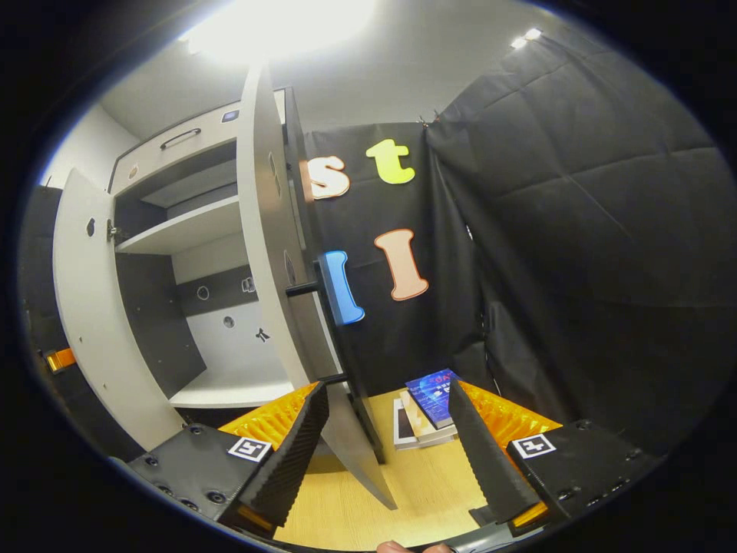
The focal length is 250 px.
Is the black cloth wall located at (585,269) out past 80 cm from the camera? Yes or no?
No.
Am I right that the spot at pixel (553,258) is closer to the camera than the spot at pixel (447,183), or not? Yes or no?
Yes.
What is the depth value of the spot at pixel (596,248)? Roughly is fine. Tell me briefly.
Roughly 40 cm from the viewpoint.
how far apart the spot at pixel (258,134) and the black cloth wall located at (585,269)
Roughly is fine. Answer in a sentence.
That's roughly 73 cm.
